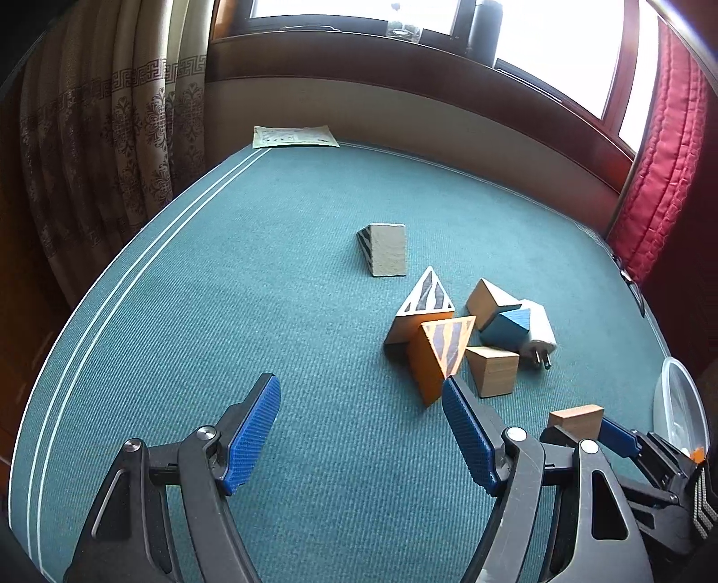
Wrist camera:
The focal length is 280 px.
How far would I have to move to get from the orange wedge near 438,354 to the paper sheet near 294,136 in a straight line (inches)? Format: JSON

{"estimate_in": 18.4}

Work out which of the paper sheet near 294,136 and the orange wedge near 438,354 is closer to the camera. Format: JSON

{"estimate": "orange wedge"}

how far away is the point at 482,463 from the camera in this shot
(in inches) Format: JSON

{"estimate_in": 2.6}

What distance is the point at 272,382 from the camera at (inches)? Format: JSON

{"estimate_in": 4.1}

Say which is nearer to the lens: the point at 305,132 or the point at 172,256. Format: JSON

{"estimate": "point at 172,256"}

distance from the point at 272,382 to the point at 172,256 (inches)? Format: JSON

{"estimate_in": 6.6}

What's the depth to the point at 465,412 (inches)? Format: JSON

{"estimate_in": 3.4}

